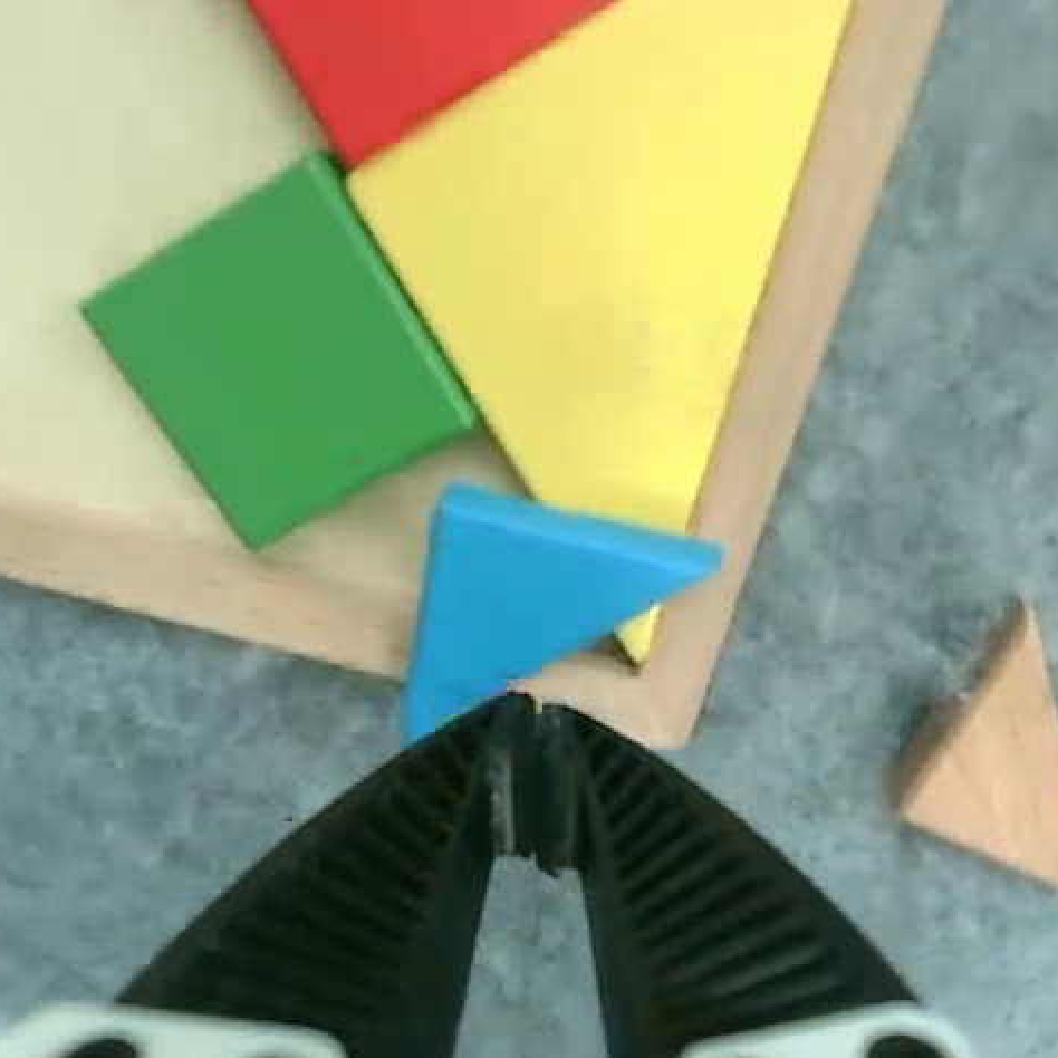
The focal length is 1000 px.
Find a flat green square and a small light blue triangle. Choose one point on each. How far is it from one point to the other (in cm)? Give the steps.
Flat green square: at (275, 347), depth ≈ 11.9 cm
Small light blue triangle: at (521, 592), depth ≈ 12.4 cm
Offset in the image plane ≈ 4.1 cm
Depth offset = 12.4 - 11.9 = 0.5 cm
Distance = sqrt(offset in the image plane^2 + depth offset^2) = sqrt(4.1^2 + 0.5^2) = 4.1 cm
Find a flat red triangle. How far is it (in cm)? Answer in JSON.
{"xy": [414, 59], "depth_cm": 10.9}
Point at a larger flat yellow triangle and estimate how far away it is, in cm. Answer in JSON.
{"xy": [601, 224], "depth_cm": 11.5}
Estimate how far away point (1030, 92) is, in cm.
11.6
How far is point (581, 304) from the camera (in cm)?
11.8
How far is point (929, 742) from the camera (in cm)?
14.1
